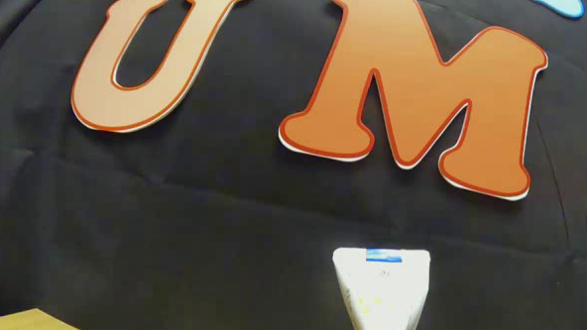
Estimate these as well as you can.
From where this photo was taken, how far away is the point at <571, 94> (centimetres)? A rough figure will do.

Approximately 42 centimetres.

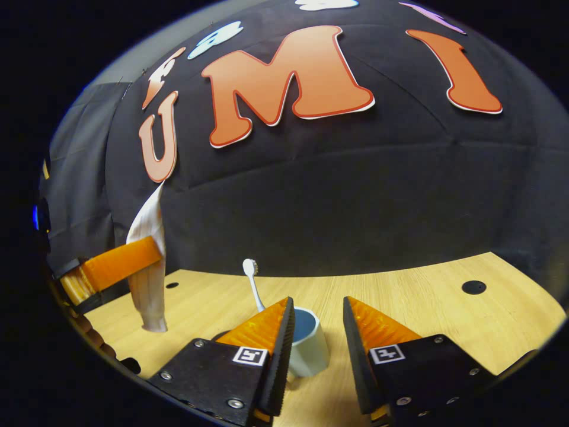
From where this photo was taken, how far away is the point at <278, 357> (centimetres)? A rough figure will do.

Approximately 7 centimetres.

